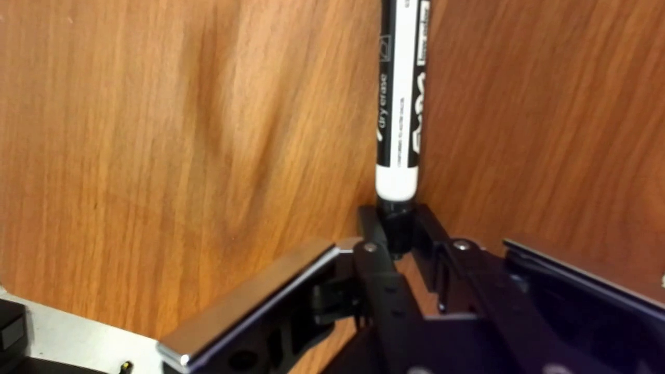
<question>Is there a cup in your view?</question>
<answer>No, there is no cup in view.</answer>
<question>Tell me the distance from the viewpoint to the marker at pixel <399, 114>.</question>
<answer>0.140 metres</answer>
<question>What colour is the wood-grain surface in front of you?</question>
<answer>Orange-brown</answer>
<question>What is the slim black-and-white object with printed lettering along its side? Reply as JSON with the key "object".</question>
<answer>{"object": "dry erase marker"}</answer>
